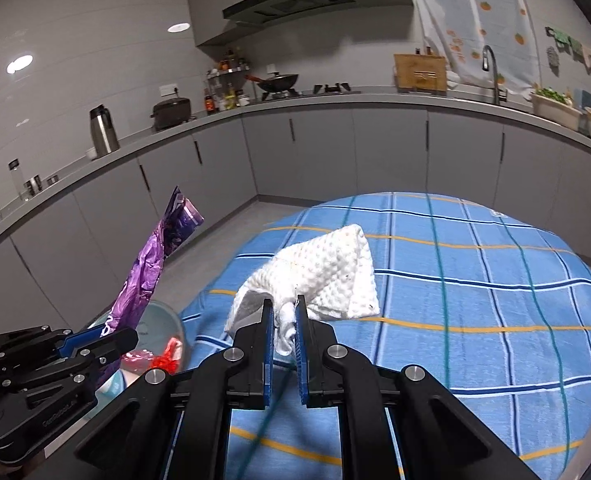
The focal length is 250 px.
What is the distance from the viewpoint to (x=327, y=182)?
64.10 inches

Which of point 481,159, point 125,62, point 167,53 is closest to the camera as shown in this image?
point 481,159

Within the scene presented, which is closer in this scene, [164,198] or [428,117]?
[428,117]

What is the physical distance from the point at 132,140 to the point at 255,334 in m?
1.856

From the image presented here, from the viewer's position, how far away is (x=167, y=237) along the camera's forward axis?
17.7 cm

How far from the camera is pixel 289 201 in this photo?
1887 mm

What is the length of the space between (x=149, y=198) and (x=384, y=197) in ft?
3.999

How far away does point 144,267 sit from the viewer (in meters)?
0.160

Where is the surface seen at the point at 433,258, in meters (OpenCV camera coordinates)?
(0.203, 0.027, 0.332)

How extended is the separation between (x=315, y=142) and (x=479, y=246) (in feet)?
4.383

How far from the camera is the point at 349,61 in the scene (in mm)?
1545

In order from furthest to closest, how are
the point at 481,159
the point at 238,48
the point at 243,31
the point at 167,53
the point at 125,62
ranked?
the point at 238,48, the point at 243,31, the point at 167,53, the point at 125,62, the point at 481,159

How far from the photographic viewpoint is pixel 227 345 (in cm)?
24.3

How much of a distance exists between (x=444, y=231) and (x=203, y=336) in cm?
39.5

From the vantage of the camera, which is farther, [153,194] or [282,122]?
[282,122]

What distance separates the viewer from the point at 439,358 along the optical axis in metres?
0.207

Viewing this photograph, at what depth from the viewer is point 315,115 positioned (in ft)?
4.584

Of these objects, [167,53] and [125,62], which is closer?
[125,62]

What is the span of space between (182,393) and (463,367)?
0.838 ft

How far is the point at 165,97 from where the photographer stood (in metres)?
1.615

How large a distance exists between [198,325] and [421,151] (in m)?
1.348

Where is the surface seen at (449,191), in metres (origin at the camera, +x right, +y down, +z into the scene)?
(0.870, -0.272, 1.218)

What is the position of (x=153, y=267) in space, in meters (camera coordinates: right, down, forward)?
(-0.102, 0.020, 0.162)
